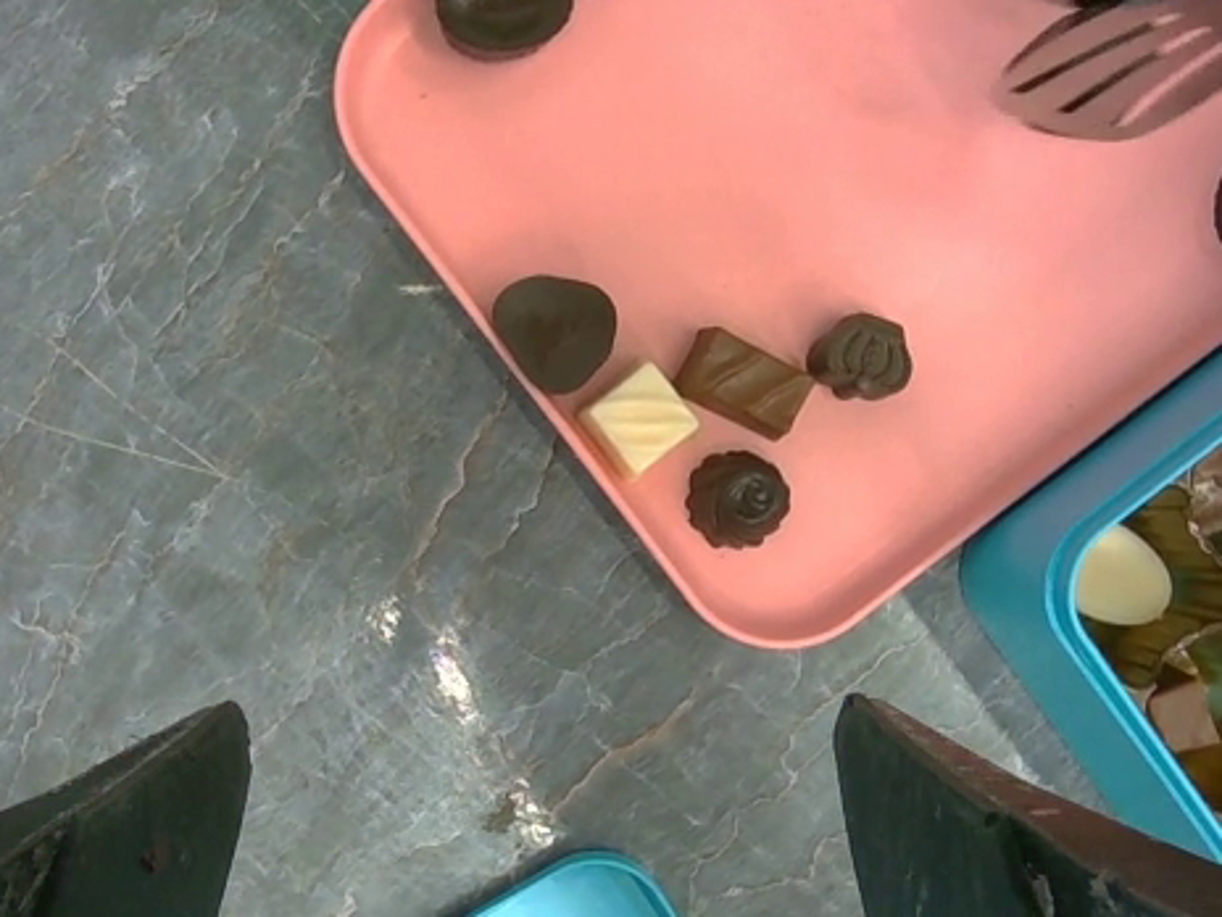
What width must the gripper clear to close on the white square chocolate at (638, 420) (centimeters)? Digits only.

2.5

Taking depth into account, what's the distance between the pink plastic tray at (762, 148) and the white square chocolate at (638, 420) (centimeters)? Digits only.

8.9

So how far away from us is the white square chocolate at (638, 420) in this picture (centimeters)? Digits only.

28.8

